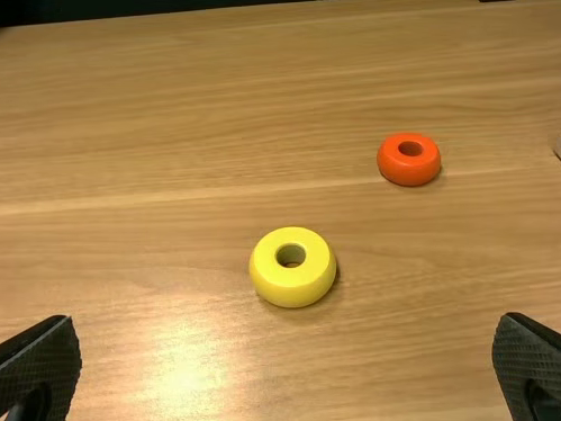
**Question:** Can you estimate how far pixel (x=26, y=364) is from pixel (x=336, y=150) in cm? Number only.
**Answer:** 28.9

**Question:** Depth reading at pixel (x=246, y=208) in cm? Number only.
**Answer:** 29.9

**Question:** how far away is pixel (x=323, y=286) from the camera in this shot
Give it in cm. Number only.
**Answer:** 23.5

